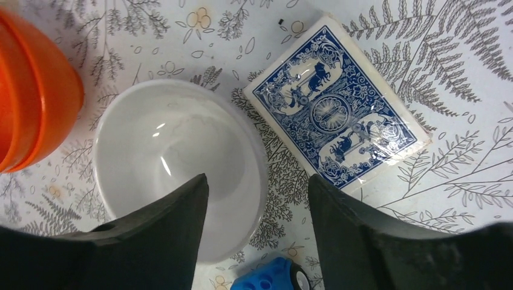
How far away is the small white glazed ceramic bowl located at 175,134 from the hand's fingertips? (Unit: cm)

7.8 cm

How far away is the blue patterned card box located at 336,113 from the hand's fingertips? (Unit: cm)

5.9 cm

How far away is the orange bowl located at 57,78 from the hand's fingertips? (Unit: cm)

14.4 cm

